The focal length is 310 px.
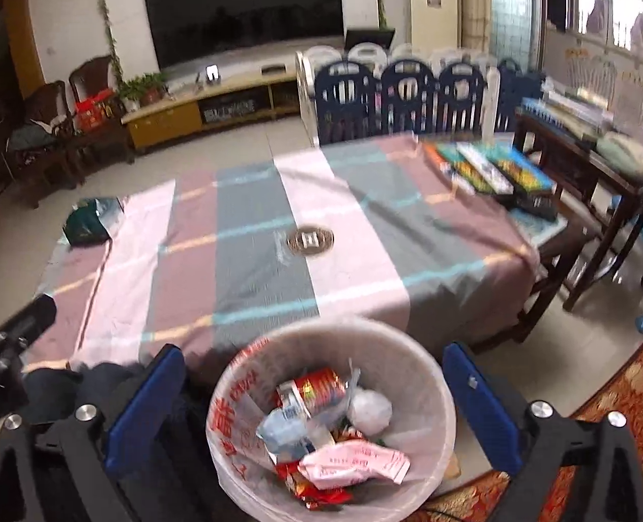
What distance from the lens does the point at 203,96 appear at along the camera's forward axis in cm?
203.3

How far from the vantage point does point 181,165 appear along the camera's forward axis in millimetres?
2009

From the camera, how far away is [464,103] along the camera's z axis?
65.69 inches

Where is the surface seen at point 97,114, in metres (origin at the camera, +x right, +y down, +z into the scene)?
(-1.810, -1.183, 1.851)

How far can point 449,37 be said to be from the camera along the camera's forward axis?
6.722 feet

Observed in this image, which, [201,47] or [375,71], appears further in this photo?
[201,47]

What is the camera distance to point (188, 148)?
222.2 cm

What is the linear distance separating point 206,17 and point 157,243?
2.481 m

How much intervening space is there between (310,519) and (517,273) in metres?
0.484

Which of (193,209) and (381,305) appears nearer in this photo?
(381,305)

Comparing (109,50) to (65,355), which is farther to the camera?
(109,50)

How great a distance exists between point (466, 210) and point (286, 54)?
8.422 ft

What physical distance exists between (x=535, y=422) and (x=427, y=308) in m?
0.402

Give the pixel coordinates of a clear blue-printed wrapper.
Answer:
(288, 427)

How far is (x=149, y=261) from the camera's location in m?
0.545

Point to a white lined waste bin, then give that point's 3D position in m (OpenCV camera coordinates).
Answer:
[418,352], at (0.120, 0.114, 0.362)

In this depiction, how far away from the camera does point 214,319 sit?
43.3 centimetres

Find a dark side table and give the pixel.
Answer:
[590,165]

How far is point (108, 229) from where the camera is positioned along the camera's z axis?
599 millimetres

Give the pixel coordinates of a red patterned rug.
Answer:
(626, 384)

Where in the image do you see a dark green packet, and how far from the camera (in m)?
(87, 224), 0.582 m

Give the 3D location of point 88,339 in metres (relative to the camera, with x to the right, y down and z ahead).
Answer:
(-0.394, 0.135, 0.412)
